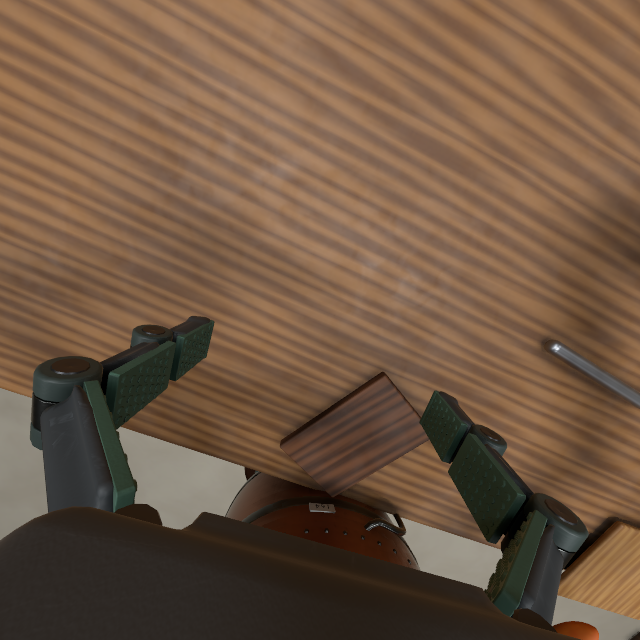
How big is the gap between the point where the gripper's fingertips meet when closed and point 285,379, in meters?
0.29

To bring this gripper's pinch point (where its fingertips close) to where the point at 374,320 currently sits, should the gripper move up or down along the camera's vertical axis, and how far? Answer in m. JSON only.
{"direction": "up", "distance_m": 0.032}

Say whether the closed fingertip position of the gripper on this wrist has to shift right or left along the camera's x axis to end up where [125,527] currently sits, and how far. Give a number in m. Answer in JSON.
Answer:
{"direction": "left", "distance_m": 0.026}

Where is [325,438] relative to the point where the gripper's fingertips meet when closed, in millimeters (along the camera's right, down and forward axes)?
(9, 166, 290)

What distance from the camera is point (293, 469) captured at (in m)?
0.50

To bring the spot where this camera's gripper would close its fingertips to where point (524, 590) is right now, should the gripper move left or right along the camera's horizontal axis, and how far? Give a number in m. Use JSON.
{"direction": "right", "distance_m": 0.047}

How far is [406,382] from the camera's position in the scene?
0.45m

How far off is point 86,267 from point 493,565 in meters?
2.57

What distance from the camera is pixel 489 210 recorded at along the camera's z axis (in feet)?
1.21

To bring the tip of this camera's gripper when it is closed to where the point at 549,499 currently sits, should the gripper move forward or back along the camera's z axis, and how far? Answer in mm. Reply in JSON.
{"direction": "back", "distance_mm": 70}

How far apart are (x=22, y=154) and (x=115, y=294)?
19.5 cm

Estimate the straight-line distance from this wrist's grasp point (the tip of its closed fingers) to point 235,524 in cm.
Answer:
12.3

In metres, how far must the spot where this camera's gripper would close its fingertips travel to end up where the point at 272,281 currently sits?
0.25

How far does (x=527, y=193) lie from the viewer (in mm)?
361

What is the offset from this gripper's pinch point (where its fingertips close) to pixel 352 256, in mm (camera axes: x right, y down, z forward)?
(45, -122, 217)

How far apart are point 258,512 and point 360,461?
196 millimetres

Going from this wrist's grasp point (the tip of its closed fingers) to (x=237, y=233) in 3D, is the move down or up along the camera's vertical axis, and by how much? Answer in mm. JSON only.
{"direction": "up", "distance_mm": 151}

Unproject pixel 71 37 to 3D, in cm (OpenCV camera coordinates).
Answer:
(-28.1, -32.0, 30.8)

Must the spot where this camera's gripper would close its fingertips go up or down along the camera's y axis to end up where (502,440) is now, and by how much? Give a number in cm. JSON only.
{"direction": "down", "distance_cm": 2.5}

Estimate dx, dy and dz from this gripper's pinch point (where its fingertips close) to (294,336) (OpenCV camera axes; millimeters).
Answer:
(-40, -7, 253)
